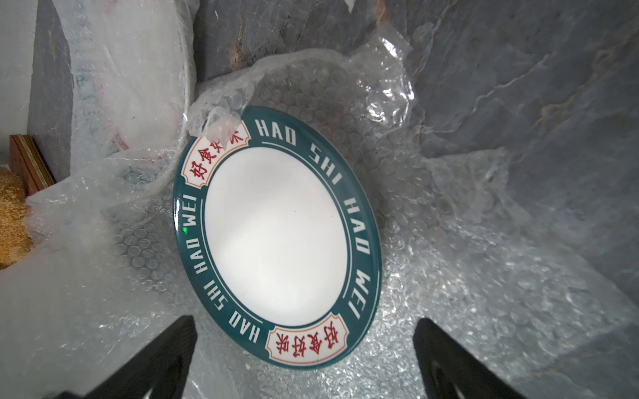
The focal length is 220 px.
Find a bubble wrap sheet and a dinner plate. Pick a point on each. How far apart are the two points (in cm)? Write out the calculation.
Bubble wrap sheet: pixel (480, 270), depth: about 13.0 cm
Dinner plate: pixel (276, 227), depth: about 19.0 cm
Difference in the image plane: about 12.9 cm
Depth difference = 19.0 - 13.0 = 6.0 cm
Straight-line distance = sqrt(difference in the image plane^2 + depth difference^2) = sqrt(12.9^2 + 6.0^2) = 14.2 cm
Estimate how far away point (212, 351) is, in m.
0.28
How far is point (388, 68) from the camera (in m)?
0.13
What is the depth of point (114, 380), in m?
0.06
